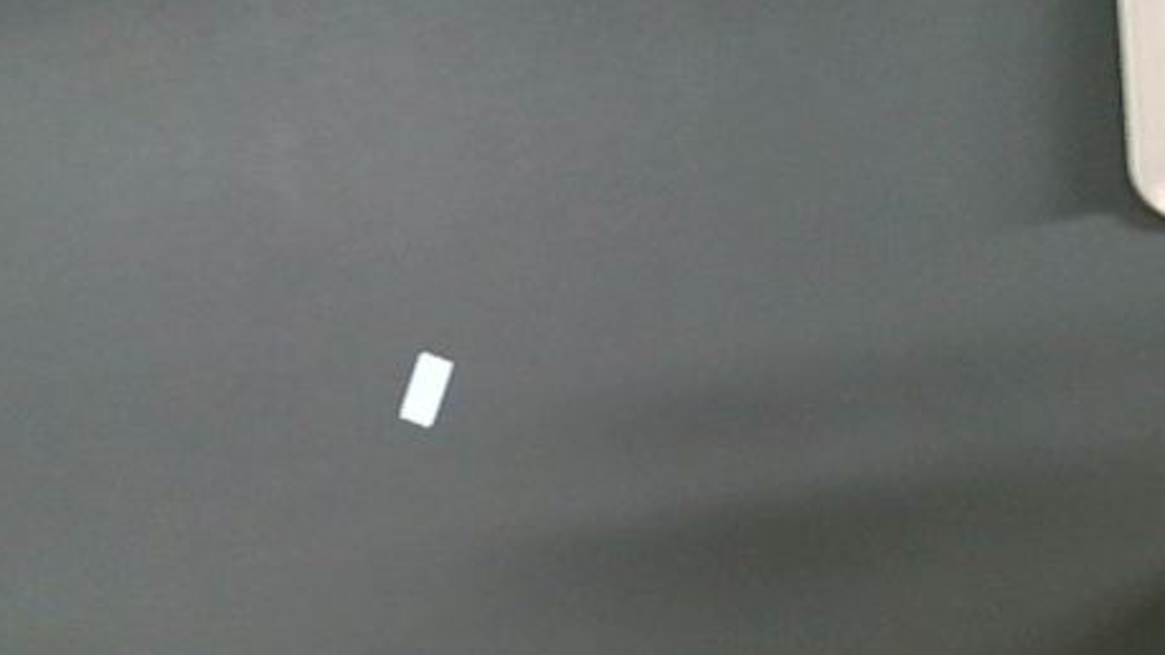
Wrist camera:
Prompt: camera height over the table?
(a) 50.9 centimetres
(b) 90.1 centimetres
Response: a

